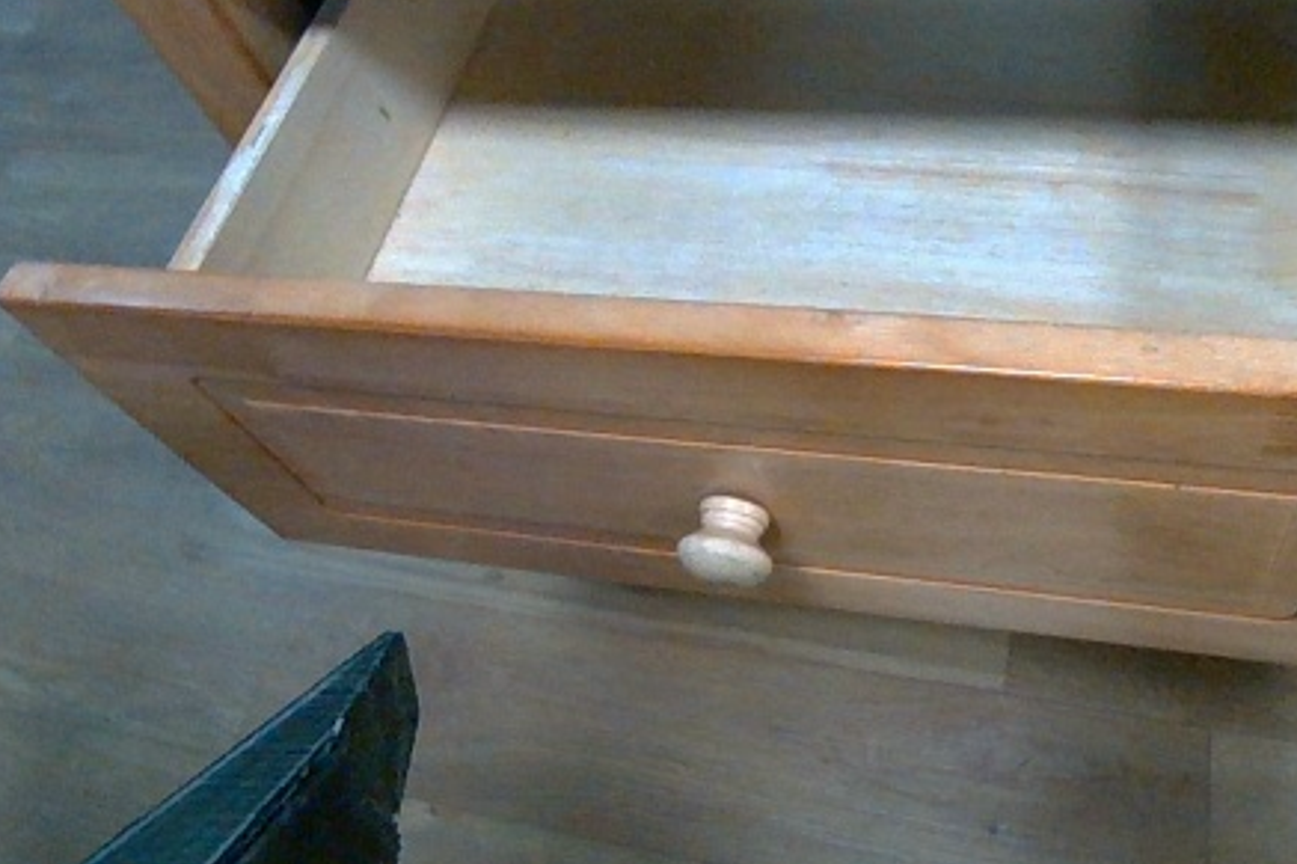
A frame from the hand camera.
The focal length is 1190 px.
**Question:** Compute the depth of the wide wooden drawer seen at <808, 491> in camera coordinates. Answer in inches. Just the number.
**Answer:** 11.6

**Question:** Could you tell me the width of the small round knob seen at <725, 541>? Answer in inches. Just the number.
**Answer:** 0.8

